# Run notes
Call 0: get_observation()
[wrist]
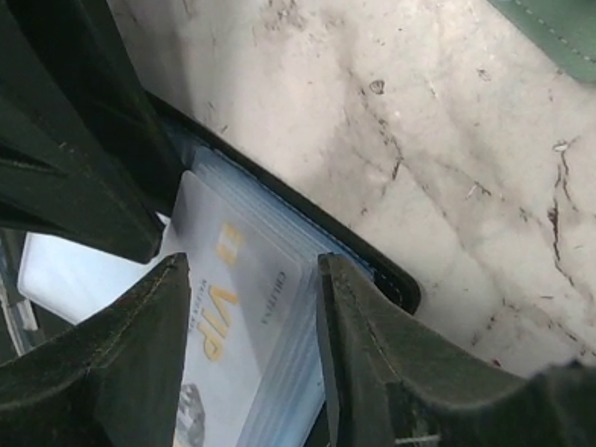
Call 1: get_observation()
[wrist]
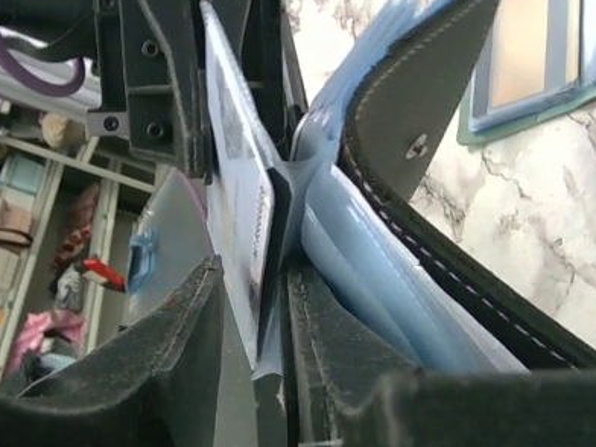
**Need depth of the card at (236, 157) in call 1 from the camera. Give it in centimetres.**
From where the picture was taken, the card at (236, 157) in call 1 is about 14 centimeters away.

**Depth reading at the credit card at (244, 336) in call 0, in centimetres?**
In camera coordinates, the credit card at (244, 336) in call 0 has a depth of 17 centimeters.

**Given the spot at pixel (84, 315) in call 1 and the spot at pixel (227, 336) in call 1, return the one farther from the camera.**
Ranking the spot at pixel (84, 315) in call 1 and the spot at pixel (227, 336) in call 1 by depth, the farther comes out as the spot at pixel (84, 315) in call 1.

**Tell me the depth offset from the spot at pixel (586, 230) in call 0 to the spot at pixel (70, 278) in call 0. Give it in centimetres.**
Along the optical axis, the spot at pixel (70, 278) in call 0 is offset behind the spot at pixel (586, 230) in call 0 by 10 centimeters.

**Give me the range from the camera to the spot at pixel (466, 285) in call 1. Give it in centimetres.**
Measured from the camera, the spot at pixel (466, 285) in call 1 is 11 centimeters away.

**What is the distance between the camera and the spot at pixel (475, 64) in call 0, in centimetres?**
The range from the camera to the spot at pixel (475, 64) in call 0 is 13 centimeters.

